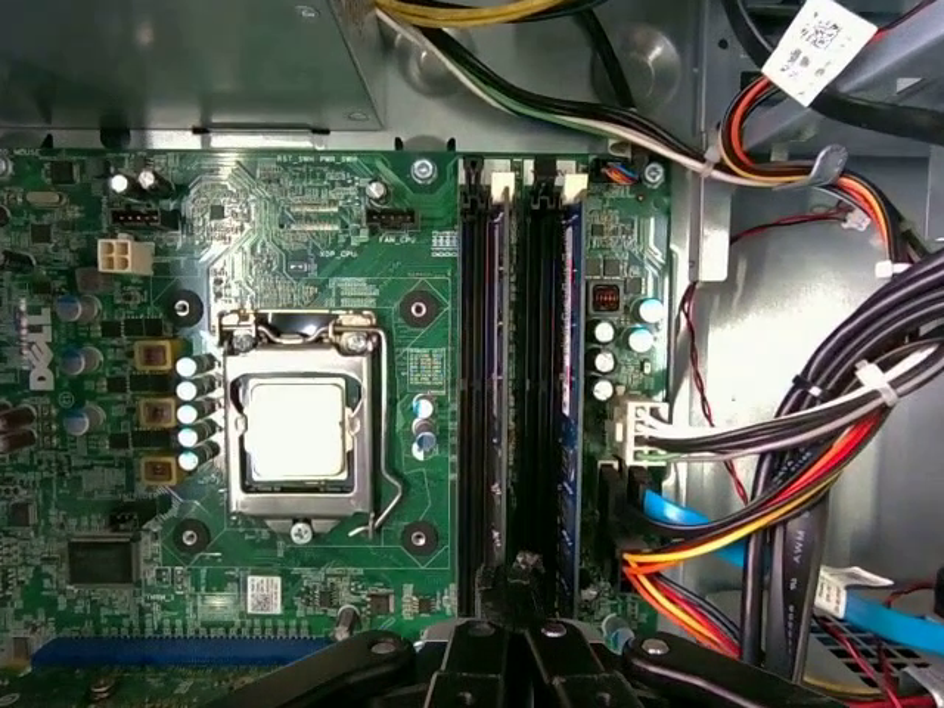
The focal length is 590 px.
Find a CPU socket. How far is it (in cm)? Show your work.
Location: (303, 416)
Opposite edges: (301, 311), (306, 519)
Size in the image = √((306 - 301)² + (519 - 311)²) = 208 px
Real size ≈ 6.7 cm
Distance = focal length · real size / size in the image = 590 · 6.7 / 208 = 19.0 cm
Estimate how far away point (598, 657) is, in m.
0.10
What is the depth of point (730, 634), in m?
0.15
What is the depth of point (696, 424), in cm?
20.3
